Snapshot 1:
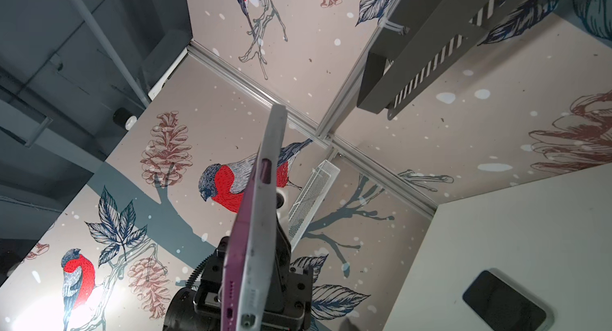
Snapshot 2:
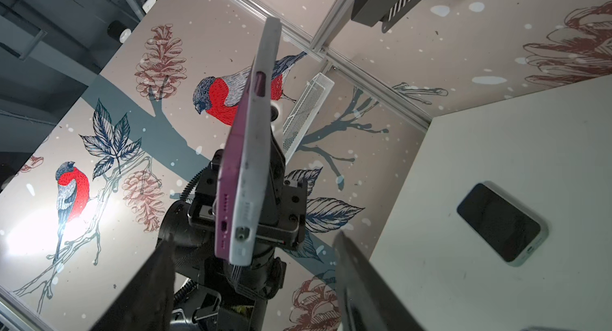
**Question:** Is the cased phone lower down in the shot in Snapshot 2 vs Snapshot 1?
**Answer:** no

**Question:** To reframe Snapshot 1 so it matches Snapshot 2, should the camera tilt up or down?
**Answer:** down

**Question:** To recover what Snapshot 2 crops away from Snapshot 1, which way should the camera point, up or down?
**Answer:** up

